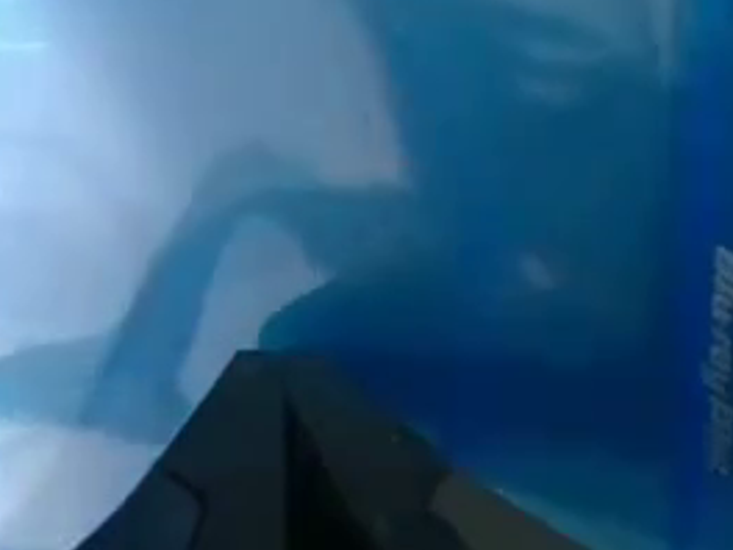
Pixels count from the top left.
Work out how far point x=212, y=118 is from the camera's viewpoint. Tell me briefly.

Somewhere near 0.098 meters.

What is the distance between the camera and point x=506, y=468? Tell me briefly.

Approximately 0.102 meters.

What's the 3D distance point x=506, y=468 to point x=212, y=118? Tell me briefly.

0.050 meters

Please tell me the depth of point x=628, y=254 as seen from the camera. Tell me briefly.

Somewhere near 0.092 meters.

